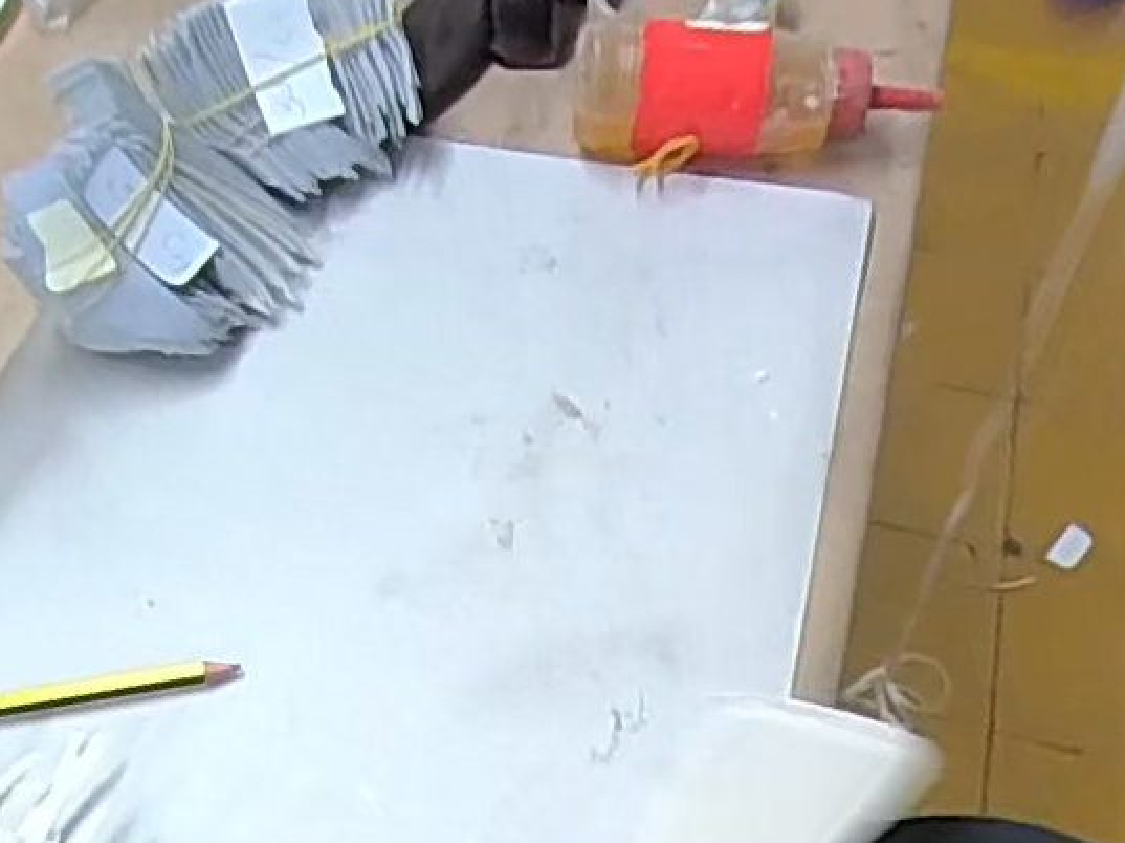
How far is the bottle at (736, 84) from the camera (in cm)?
52.0
